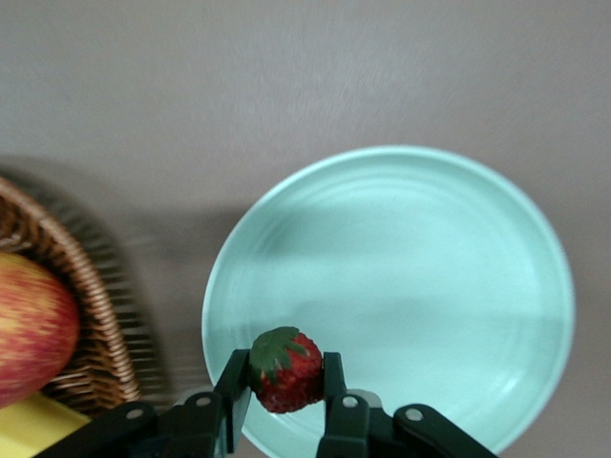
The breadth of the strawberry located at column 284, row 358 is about 2.7 cm.
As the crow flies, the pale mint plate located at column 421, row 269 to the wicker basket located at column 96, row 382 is 20.3 cm.
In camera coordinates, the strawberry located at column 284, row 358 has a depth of 14.0 cm.
